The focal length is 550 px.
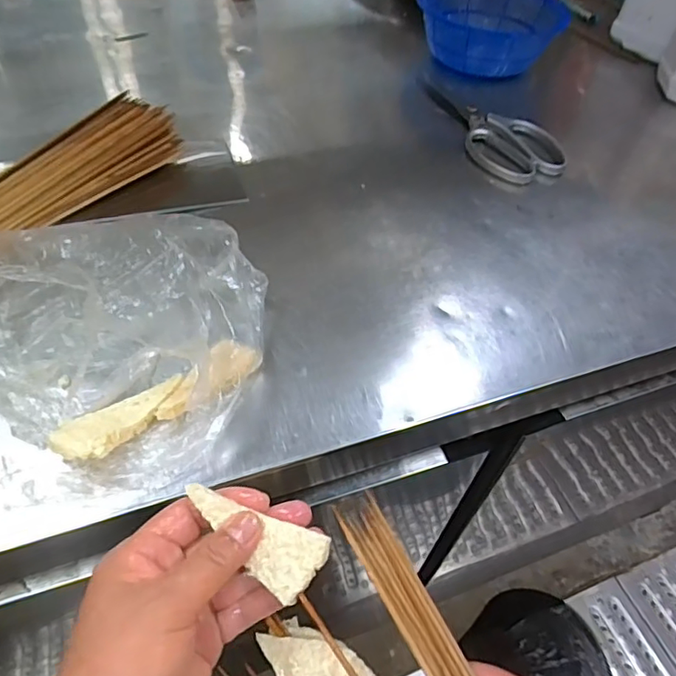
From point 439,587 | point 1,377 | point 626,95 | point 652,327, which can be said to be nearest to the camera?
point 1,377

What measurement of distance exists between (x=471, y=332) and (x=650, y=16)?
0.632 m

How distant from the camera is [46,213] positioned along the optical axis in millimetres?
444

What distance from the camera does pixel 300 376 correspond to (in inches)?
14.94

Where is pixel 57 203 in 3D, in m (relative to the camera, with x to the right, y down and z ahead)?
(-0.229, -0.110, 0.449)

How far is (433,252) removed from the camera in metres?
0.471

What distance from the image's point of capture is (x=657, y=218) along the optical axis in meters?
0.532

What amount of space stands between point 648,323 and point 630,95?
0.471 meters

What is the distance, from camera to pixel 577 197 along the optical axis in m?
0.540

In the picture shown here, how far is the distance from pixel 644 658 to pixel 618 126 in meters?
0.920

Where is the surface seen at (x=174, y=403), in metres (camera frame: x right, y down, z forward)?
(-0.101, 0.040, 0.341)

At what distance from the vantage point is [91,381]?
364 millimetres

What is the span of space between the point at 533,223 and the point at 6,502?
17.99 inches

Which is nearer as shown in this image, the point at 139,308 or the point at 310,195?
the point at 139,308

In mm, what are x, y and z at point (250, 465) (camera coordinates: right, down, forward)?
(-53, 78, 337)

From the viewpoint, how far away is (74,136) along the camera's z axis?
0.474 m

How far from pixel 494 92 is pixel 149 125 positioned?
435 mm

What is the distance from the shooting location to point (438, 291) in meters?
0.441

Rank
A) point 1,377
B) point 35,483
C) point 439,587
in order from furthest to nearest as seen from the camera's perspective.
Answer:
point 439,587, point 1,377, point 35,483

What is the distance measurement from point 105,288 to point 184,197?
0.672ft

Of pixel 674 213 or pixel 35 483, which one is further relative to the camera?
pixel 674 213

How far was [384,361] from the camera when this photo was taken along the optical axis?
39.4cm

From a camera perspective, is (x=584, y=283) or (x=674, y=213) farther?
(x=674, y=213)
